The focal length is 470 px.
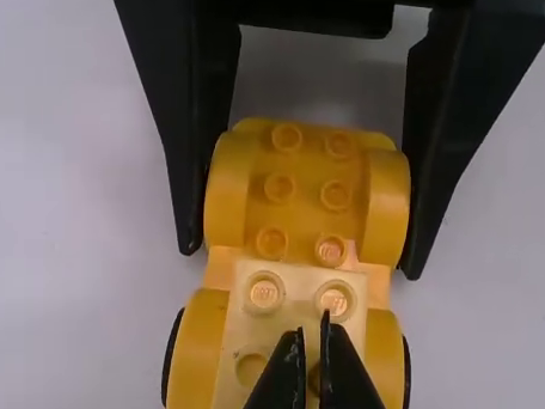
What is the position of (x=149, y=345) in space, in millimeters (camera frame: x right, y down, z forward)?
(-36, 42, 142)

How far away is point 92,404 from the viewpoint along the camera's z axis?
0.137 metres

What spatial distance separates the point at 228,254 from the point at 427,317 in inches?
2.58

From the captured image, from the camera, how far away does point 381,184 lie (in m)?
0.124

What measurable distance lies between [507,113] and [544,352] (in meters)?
0.084

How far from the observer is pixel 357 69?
172mm

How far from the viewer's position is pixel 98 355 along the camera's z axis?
5.57 inches

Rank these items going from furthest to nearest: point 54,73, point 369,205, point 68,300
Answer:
1. point 54,73
2. point 68,300
3. point 369,205

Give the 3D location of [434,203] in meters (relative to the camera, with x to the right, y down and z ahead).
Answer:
(0.043, 0.000, 0.122)

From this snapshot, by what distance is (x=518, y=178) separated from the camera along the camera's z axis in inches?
6.22

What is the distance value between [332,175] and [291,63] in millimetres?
60

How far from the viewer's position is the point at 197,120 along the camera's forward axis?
0.119 meters

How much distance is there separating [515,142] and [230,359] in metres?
0.126

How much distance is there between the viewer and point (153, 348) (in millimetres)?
142

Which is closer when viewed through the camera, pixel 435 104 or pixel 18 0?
pixel 435 104

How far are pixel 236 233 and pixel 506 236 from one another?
0.091m

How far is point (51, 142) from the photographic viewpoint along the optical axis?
163 millimetres

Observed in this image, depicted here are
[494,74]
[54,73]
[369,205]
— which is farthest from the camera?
[54,73]

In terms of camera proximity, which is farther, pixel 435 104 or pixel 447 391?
pixel 447 391

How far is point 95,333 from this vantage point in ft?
0.471

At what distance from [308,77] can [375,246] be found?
75 mm

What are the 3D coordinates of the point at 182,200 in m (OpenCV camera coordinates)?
(-0.025, -0.001, 0.130)

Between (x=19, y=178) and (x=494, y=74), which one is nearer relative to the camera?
(x=494, y=74)
